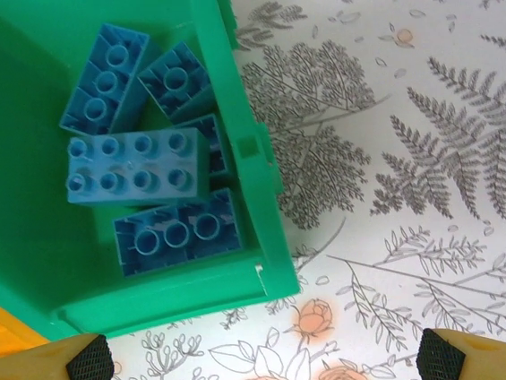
**Sharing only one half of the picture, right or left, which half would mostly show the long blue brick at (159, 166)? Format: JSON**
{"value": "left"}

**Which side of the long blue brick at (159, 166) would you tap to send it toward the middle of the picture, left or right? Format: JSON**
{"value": "left"}

